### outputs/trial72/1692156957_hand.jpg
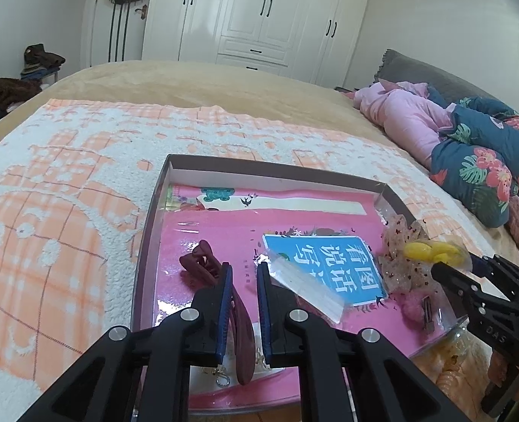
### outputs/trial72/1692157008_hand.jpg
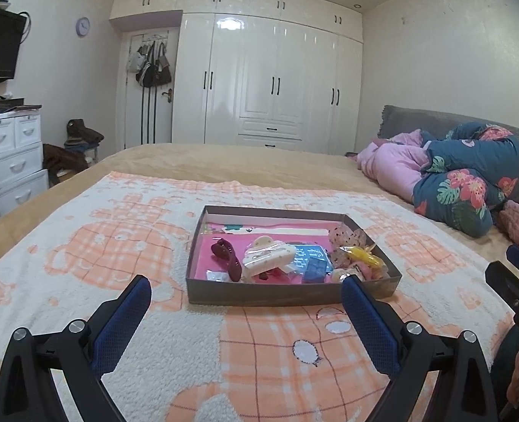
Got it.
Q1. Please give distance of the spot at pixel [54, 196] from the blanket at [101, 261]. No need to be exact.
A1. 40 cm

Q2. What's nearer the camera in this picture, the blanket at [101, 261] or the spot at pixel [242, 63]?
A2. The blanket at [101, 261]

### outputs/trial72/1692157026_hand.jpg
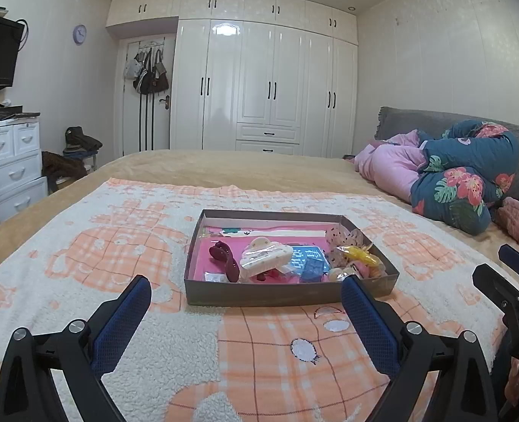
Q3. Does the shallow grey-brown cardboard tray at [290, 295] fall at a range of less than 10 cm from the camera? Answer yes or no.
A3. No

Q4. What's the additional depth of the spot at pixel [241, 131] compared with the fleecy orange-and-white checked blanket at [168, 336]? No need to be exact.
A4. 250 cm

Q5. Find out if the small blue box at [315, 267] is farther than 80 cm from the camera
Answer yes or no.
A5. No

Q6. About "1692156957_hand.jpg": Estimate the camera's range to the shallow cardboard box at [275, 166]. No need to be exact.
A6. 27 cm

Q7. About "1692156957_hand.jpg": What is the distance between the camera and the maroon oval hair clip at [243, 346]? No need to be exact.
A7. 10 cm

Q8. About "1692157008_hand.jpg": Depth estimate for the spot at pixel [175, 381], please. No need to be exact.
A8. 15 cm

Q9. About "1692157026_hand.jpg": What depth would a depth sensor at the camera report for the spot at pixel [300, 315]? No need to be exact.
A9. 26 cm

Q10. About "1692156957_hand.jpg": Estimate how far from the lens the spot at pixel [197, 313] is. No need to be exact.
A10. 7 cm

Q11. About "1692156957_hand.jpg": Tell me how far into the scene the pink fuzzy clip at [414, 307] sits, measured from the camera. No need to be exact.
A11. 18 cm

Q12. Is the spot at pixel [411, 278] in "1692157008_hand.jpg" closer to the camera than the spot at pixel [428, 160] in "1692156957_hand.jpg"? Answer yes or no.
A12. Yes

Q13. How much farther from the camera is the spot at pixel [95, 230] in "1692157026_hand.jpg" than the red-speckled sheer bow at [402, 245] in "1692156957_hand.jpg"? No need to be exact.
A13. 17 cm

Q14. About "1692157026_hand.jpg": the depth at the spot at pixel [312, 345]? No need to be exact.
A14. 21 cm

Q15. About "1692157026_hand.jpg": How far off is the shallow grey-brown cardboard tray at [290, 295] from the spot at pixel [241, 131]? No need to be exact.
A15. 266 cm

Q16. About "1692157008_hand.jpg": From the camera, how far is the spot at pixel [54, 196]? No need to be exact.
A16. 47 cm

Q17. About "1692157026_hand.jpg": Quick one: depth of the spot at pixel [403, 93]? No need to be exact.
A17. 188 cm

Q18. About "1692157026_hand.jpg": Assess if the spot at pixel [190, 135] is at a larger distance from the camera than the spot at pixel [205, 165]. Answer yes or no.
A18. Yes

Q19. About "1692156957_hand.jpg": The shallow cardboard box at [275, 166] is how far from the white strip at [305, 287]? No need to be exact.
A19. 15 cm

